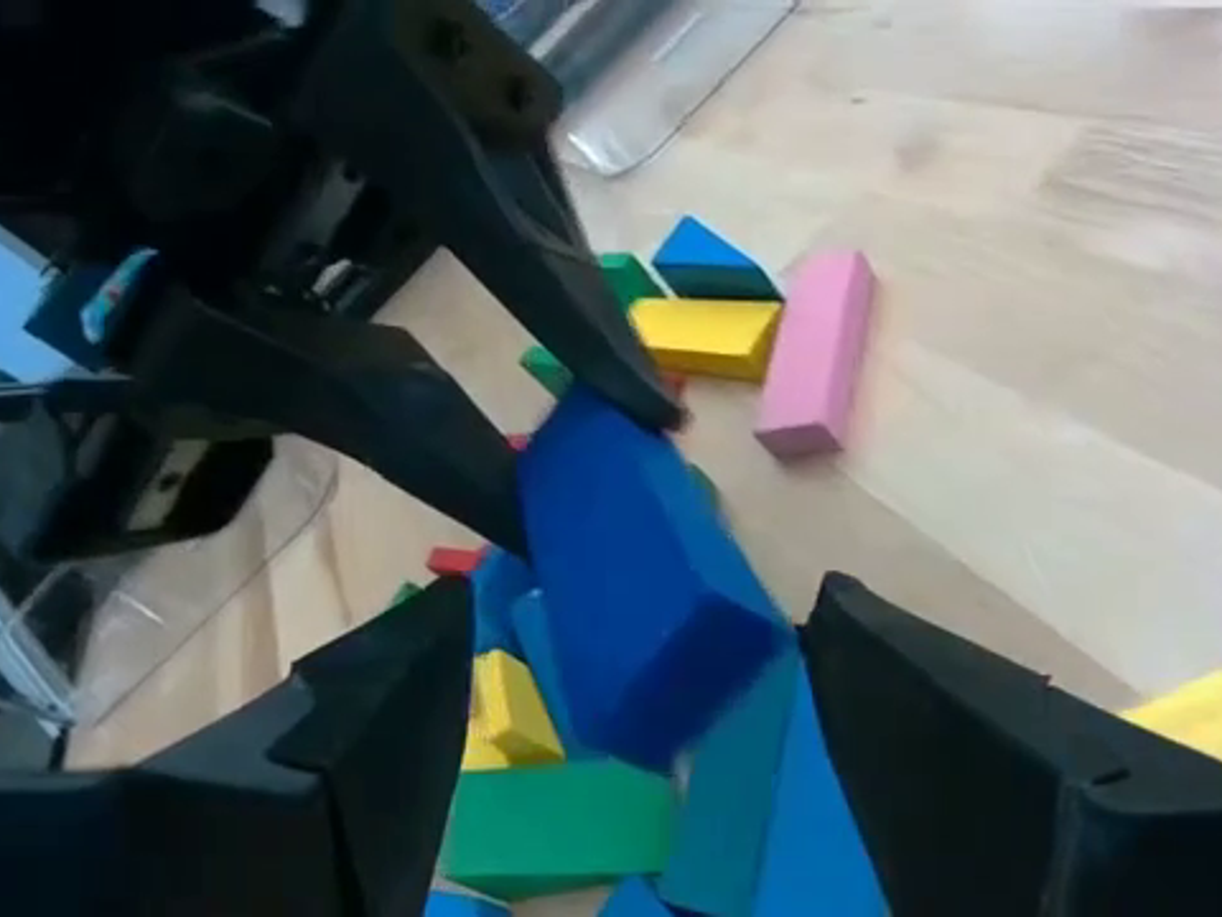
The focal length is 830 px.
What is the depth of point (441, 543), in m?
0.364
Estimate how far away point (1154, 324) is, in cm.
21.0
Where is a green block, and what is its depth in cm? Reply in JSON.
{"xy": [558, 826], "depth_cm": 22.4}
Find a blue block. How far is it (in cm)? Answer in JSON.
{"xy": [673, 627], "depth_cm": 9.0}
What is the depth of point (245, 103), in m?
0.138
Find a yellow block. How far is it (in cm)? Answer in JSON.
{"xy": [706, 334], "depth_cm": 30.1}
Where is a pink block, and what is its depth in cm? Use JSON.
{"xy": [808, 393], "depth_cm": 25.6}
